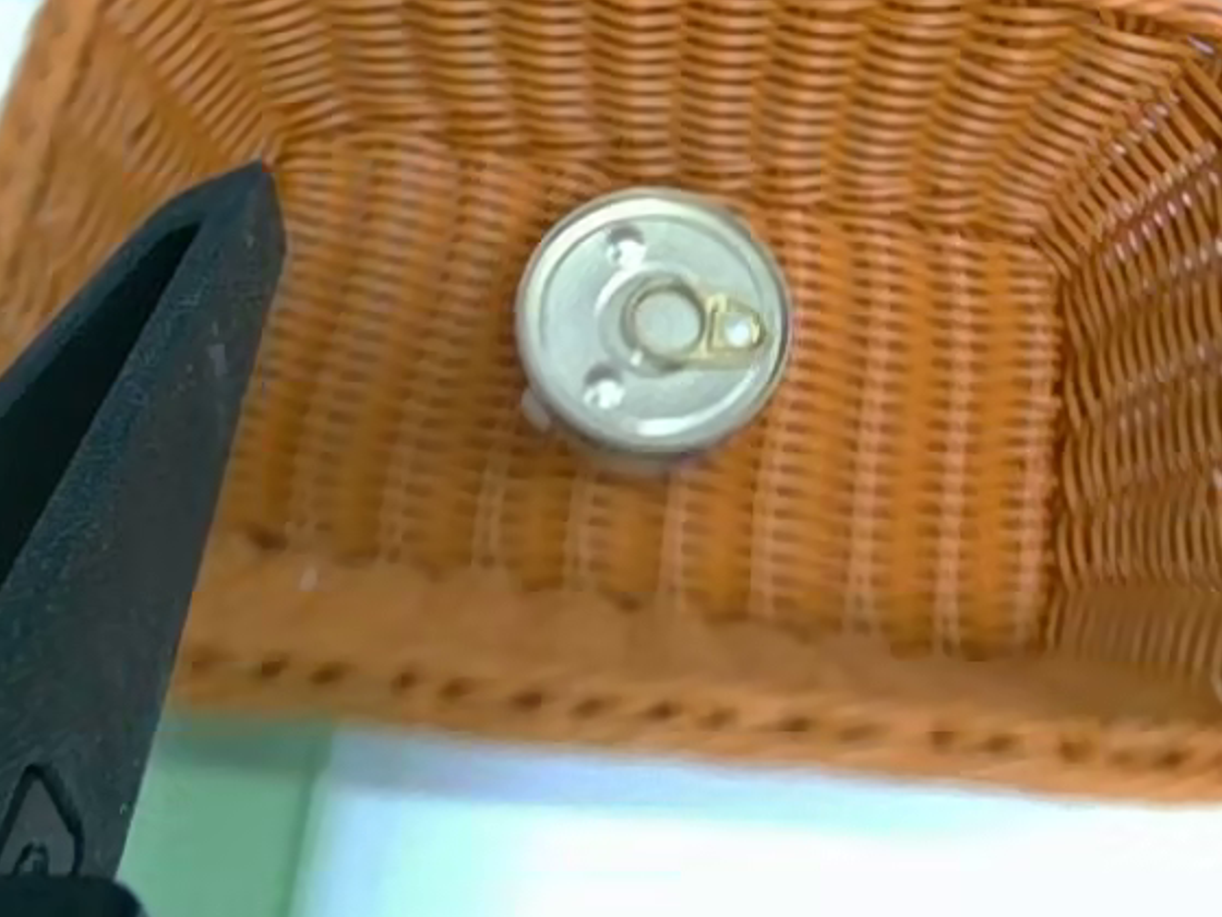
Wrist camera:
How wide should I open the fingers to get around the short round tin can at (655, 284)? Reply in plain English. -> To grasp the short round tin can at (655, 284), the gripper must open about 6.6 centimetres.
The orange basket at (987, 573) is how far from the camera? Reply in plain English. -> The distance between the lens and the orange basket at (987, 573) is 36.3 centimetres.
